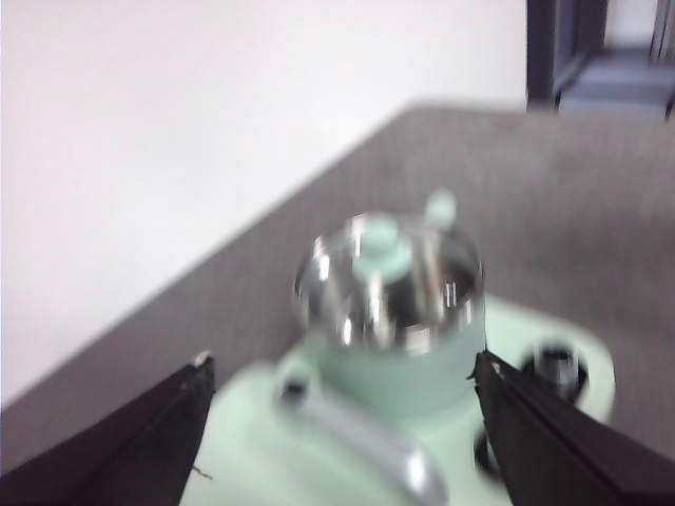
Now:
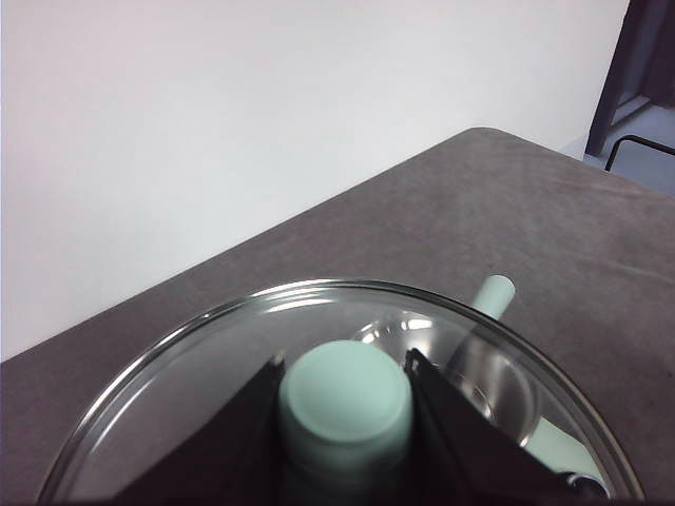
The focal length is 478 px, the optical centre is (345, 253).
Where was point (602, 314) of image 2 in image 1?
[552, 224]
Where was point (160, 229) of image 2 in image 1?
[123, 245]
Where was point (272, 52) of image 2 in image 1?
[191, 60]
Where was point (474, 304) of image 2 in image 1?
[415, 223]
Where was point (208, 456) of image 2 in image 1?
on the gripper
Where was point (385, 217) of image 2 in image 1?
[339, 196]
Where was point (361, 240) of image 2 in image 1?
[319, 220]
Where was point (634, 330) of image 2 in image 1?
[583, 229]
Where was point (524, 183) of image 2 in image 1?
[463, 138]
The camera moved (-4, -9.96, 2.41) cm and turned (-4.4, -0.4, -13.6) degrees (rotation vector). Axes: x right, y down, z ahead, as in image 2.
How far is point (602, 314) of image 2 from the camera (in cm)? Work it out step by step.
Match in image 1: (552, 224)
Lens distortion: small
Corrected for the turn = (552, 224) rotated by (4.4, 0.4, 13.6) degrees = (562, 238)
Disparity in y = 238 - 314 = -76 px
Pixels from centre = 238 - 253 = -15 px
Depth = (focal length * move down - pixels from centre * move ahead) / disparity = (478 * (-9.96) - (-15) * 2.41) / (-76) = (-4760.88 - (-36.15)) / (-76) = -4724.73 / (-76) = 62.2 cm
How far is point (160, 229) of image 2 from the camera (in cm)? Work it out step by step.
Match in image 1: (123, 245)
Lens distortion: small
Corrected for the turn = (123, 245) rotated by (4.4, 0.4, 13.6) degrees = (138, 157)
Disparity in y = 157 - 229 = -72 px
Pixels from centre = 157 - 253 = -96 px
Depth = (focal length * move down - pixels from centre * move ahead) / disparity = (478 * (-9.96) - (-96) * 2.41) / (-72) = (-4760.88 - (-231.36)) / (-72) = -4529.52 / (-72) = 62.9 cm
